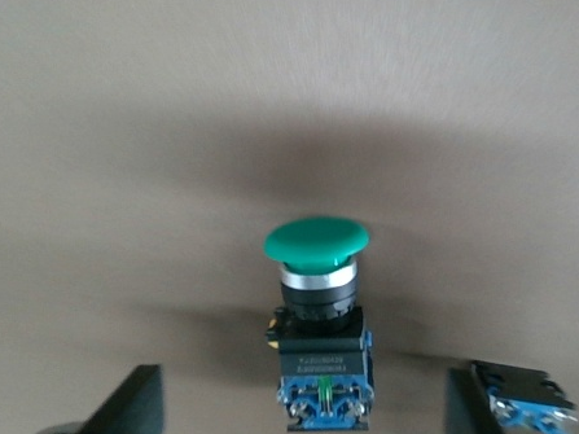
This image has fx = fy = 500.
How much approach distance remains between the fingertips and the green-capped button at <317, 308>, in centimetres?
2.3 centimetres
